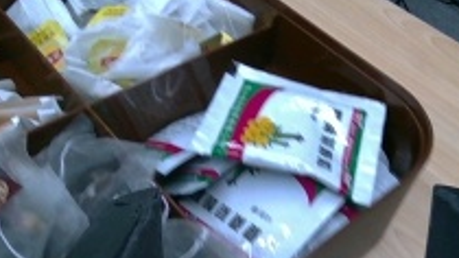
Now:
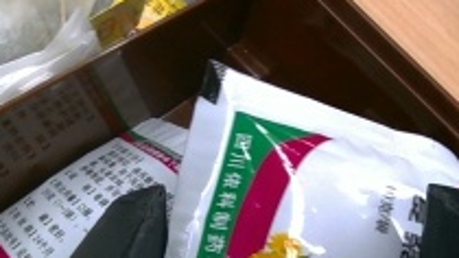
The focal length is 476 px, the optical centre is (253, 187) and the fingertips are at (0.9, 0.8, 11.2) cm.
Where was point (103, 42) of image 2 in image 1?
[200, 54]
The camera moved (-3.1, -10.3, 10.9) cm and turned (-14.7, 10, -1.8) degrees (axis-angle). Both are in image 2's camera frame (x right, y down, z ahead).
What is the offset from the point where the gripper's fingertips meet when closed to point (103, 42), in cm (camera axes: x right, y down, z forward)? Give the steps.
Match in image 1: (200, 54)
Lens distortion: small
Corrected for the turn = (200, 54) rotated by (14.7, -10, 1.8) degrees = (108, -103)
Disparity in y = -103 - 42 = -145 px
Pixels from centre = -103 - 187 = -290 px
Depth = (focal length * move down - pixels from centre * move ahead) / disparity = (476 * (-10.3) - (-290) * 10.9) / (-145) = (-4902.8 - (-3161)) / (-145) = -1741.8 / (-145) = 12.0 cm
Right of the camera = (x - centre x) * depth / focal length = (103 - 253) * 12.0 / 476 = -3.8 cm
Down from the camera = (y - centre y) * depth / focal length = (42 - 187) * 12.0 / 476 = -3.7 cm
From the fingertips = (right, down, depth) - fingertips = (-3.8, -3.7, 12.0) - (0.9, 0.8, 11.2) = (-4.7, -4.5, 0.8) cm
Between the fingers? no
